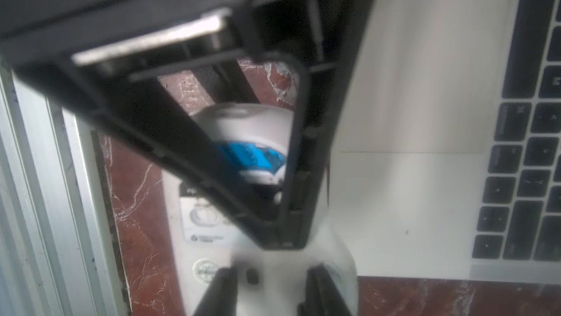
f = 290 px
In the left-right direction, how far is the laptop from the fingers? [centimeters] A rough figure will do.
14 to the right
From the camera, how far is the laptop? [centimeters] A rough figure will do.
17
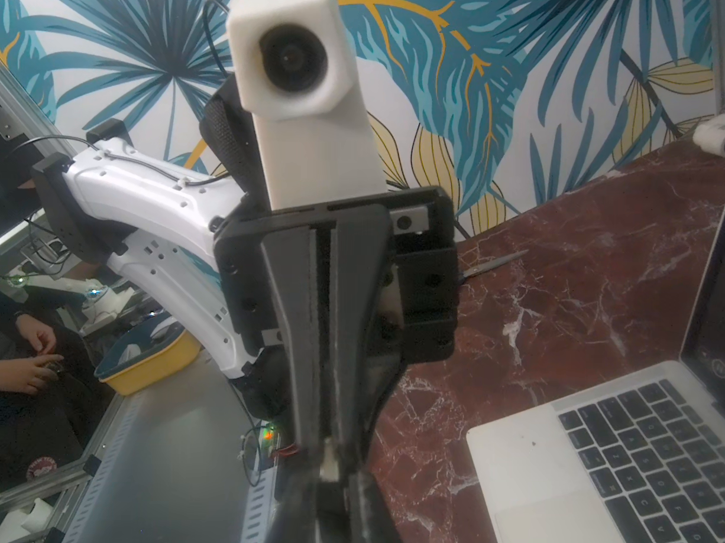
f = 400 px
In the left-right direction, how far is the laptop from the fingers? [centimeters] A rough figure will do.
28 to the right
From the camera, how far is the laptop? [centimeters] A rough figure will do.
31
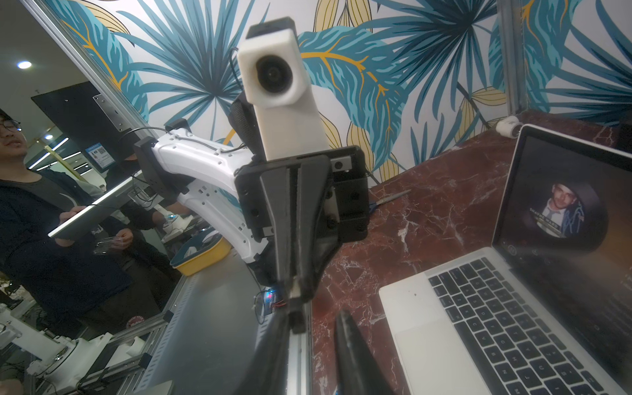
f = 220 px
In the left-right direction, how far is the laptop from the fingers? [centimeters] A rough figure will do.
28 to the right
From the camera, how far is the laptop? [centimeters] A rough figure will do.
31
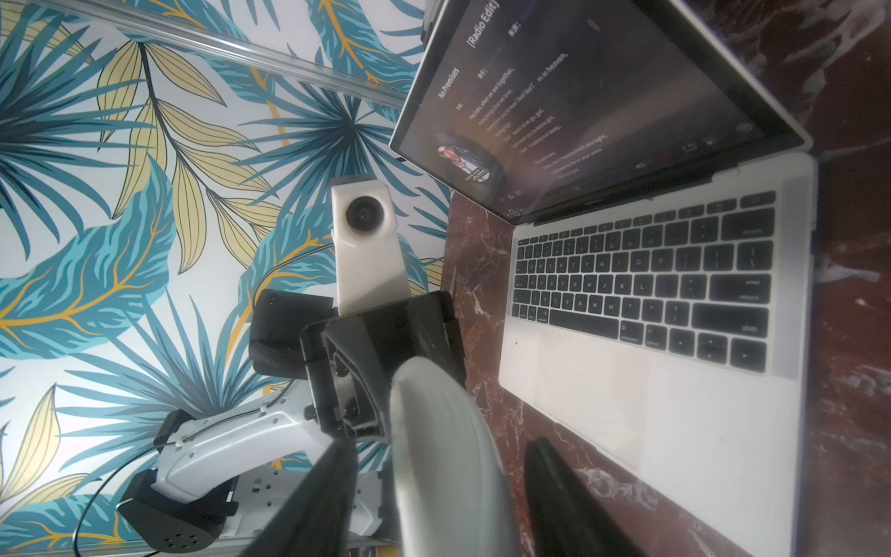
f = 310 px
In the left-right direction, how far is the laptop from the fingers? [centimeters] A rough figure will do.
10 to the right
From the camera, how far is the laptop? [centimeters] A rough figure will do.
22
